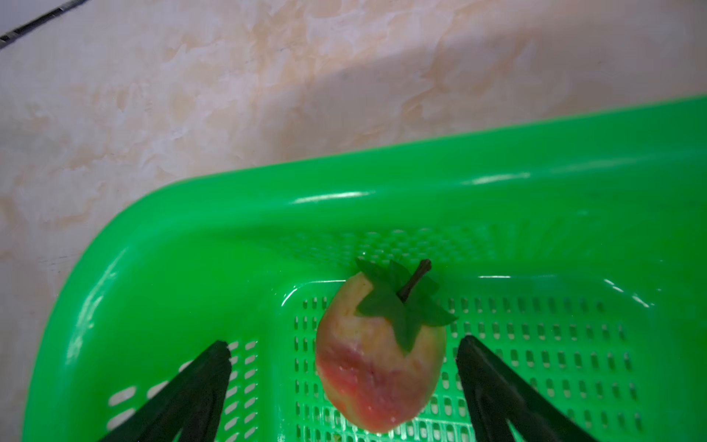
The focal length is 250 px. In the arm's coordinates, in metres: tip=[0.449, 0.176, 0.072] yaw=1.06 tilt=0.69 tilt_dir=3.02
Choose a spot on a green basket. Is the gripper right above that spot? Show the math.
Green basket: pixel (168, 293)
Spot straight below the gripper: (343, 347)
Offset right in the image: about -0.061 m
Offset up in the image: about 0.021 m
Image right, in the arm's axes = (cos(yaw), sin(yaw)) = (cos(1.06), sin(1.06)) = (0.489, 0.872)
Image up, in the arm's axes = (-sin(yaw), cos(yaw)) = (-0.872, 0.489)
Move = offset right * image right + offset up * image up = -0.061 * (0.489, 0.872) + 0.021 * (-0.872, 0.489) = (-0.048, -0.043) m
Target = tip + move = (0.449, 0.176) + (-0.048, -0.043) = (0.401, 0.133) m
Distance to move = sqrt((-0.048)^2 + (-0.043)^2) = 0.064 m
Lined up (within 0.02 m)? 0.064 >= 0.02, so no
